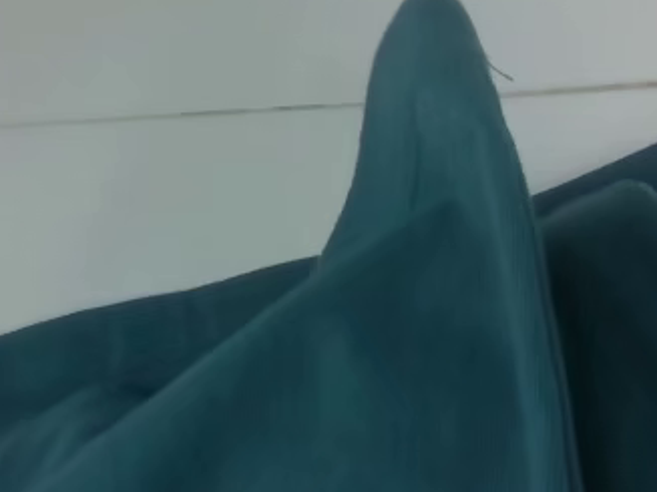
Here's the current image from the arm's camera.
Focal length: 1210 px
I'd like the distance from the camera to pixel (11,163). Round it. 15 in
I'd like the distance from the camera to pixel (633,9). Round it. 13 in
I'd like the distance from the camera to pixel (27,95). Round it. 16 in
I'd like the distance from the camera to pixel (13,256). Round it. 14 in
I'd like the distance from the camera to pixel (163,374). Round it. 13 in
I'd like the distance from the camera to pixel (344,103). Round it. 14 in
